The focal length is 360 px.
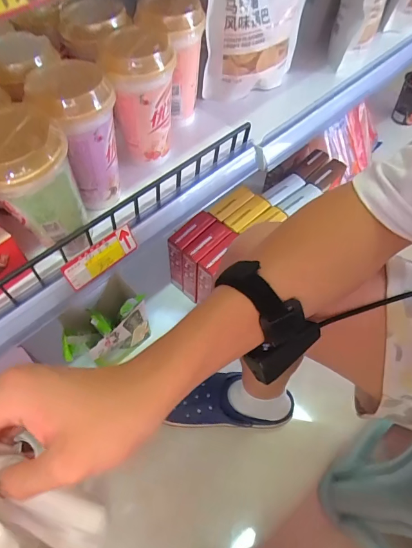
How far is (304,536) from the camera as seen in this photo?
0.779m

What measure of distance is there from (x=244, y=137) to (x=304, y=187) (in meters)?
0.295

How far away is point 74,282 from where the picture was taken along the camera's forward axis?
1.272 feet

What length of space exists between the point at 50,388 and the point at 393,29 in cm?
85.5

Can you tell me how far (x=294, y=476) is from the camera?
0.823 meters

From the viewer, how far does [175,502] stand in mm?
796

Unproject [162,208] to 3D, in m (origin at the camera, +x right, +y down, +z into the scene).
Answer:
(-0.053, -0.079, 0.440)

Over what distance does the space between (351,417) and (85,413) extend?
30.19 inches

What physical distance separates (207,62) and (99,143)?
0.862 feet

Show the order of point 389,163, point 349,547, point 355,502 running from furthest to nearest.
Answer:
point 349,547
point 355,502
point 389,163

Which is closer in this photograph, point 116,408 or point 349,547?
point 116,408

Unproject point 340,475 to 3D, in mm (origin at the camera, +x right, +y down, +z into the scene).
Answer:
(262, 395, 702)

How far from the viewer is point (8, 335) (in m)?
0.361

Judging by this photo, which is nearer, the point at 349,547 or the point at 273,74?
the point at 273,74

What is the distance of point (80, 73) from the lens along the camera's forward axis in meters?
0.339

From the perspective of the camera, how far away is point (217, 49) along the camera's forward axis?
509mm

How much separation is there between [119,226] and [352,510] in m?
0.660

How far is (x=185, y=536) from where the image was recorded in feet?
2.545

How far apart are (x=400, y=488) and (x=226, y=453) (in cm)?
39.4

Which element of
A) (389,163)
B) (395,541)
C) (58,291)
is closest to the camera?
(389,163)

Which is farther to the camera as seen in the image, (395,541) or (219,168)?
(395,541)

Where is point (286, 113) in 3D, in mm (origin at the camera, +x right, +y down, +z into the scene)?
(139, -279, 640)

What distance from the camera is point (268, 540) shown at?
786 mm
